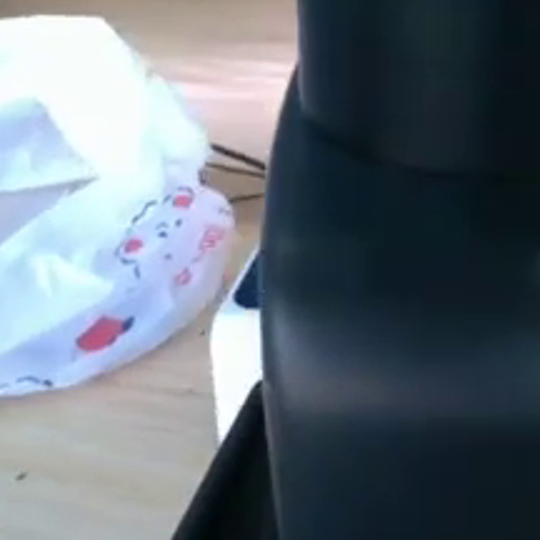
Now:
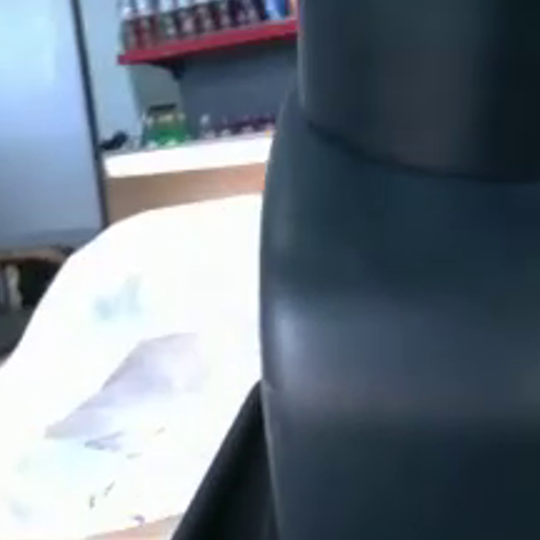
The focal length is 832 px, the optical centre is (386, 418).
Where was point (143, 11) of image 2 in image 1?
out of view
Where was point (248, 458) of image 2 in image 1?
on the gripper
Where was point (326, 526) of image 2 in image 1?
on the gripper
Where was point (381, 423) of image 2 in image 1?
on the gripper
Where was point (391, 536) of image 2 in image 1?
on the gripper
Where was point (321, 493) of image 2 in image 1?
on the gripper
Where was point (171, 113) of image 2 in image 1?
out of view
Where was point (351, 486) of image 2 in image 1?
on the gripper
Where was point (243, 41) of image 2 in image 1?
out of view
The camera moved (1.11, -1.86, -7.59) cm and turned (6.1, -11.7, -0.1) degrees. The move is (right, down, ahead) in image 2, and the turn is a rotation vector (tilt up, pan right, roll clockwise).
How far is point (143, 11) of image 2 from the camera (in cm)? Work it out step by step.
Match in image 1: out of view, so can't triangulate
Depth by eye: about 240.3 cm
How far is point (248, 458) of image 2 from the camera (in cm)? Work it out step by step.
Match in image 1: it moves with the camera, so can't triangulate
Depth by eye: about 10.4 cm
